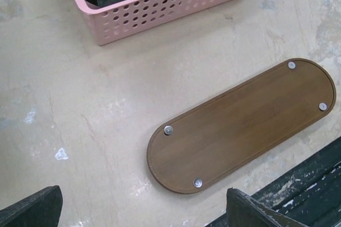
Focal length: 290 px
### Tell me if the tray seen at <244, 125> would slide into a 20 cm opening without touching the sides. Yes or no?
yes

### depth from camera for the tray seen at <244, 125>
39.4 cm

